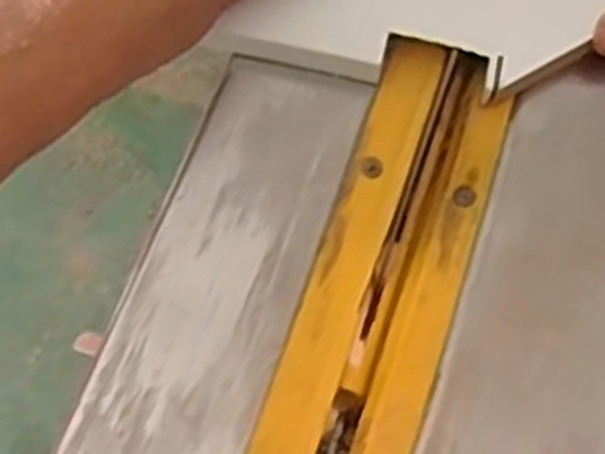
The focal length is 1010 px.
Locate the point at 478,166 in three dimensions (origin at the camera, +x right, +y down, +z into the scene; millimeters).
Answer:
(63, -22, 358)

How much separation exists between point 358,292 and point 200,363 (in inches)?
2.24

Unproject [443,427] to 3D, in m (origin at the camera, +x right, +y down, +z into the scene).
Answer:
(0.045, 0.063, 0.321)

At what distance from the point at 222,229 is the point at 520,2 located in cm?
14.1

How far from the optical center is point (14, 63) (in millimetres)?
295

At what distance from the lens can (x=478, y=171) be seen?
0.357 meters

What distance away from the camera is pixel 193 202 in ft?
1.147

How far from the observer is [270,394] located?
0.324 metres

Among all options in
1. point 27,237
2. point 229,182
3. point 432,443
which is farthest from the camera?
point 27,237

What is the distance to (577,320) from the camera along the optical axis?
1.100 feet

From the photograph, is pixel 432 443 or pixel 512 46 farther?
pixel 512 46

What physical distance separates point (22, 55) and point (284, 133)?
0.101 m

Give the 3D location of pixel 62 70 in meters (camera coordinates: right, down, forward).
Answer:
(-0.072, -0.047, 0.302)

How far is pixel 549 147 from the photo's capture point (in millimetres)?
361

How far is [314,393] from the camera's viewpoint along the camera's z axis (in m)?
0.326

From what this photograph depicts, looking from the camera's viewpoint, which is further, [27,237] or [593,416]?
[27,237]

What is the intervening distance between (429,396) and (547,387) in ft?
0.126

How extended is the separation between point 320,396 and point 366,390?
1.6cm

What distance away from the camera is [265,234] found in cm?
34.6

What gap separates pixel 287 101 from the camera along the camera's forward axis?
0.367 meters

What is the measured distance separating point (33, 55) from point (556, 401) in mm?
195

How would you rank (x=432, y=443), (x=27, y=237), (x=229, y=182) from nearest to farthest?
1. (x=432, y=443)
2. (x=229, y=182)
3. (x=27, y=237)

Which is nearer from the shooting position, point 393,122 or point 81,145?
point 393,122
